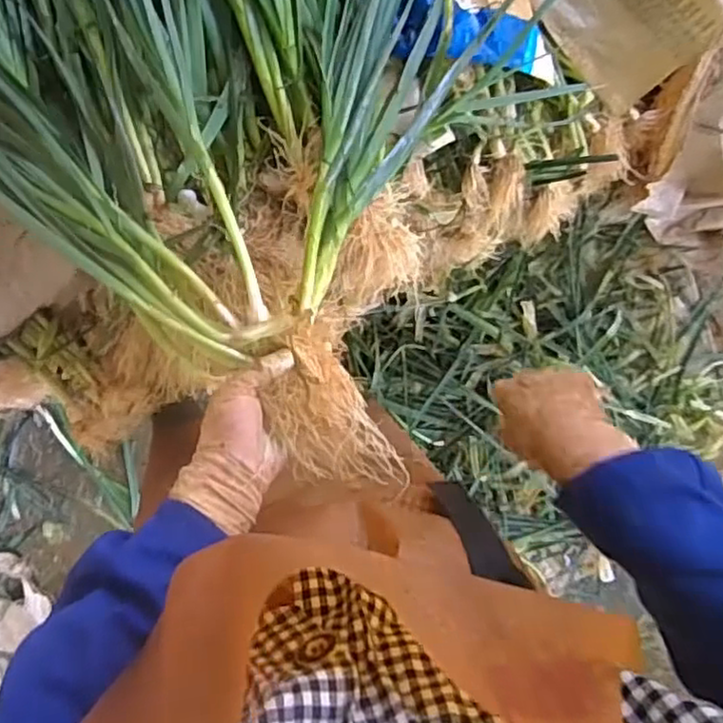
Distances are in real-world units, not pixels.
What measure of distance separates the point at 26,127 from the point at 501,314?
927mm

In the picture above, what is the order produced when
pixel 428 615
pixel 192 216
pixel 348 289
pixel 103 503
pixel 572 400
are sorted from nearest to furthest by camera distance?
pixel 428 615
pixel 572 400
pixel 192 216
pixel 348 289
pixel 103 503

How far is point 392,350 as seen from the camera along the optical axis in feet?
4.355

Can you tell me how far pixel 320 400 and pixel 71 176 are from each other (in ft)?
0.984

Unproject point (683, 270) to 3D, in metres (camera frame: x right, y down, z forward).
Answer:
(0.670, -0.203, 1.422)

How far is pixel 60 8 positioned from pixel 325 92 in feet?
0.935

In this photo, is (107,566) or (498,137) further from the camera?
(498,137)

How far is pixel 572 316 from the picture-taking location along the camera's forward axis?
4.345 ft

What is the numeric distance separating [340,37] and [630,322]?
0.983 meters

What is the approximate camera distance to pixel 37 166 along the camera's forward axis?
0.541 metres

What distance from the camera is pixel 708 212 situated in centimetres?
137.5

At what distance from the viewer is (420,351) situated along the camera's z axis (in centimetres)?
131.6

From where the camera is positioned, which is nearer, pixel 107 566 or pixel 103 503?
pixel 107 566

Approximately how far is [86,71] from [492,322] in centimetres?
87.9

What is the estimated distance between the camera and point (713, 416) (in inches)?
60.27

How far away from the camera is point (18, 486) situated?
4.565 feet

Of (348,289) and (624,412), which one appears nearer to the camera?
(348,289)

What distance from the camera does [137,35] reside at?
571mm

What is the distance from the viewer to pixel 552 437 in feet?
1.757

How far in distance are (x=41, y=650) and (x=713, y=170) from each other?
132.3cm

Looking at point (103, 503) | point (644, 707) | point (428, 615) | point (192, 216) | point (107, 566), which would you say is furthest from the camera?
point (103, 503)

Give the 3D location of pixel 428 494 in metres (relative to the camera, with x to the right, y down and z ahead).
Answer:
(0.055, 0.110, 0.605)

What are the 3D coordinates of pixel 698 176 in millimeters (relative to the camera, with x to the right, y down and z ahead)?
(644, -365, 1275)
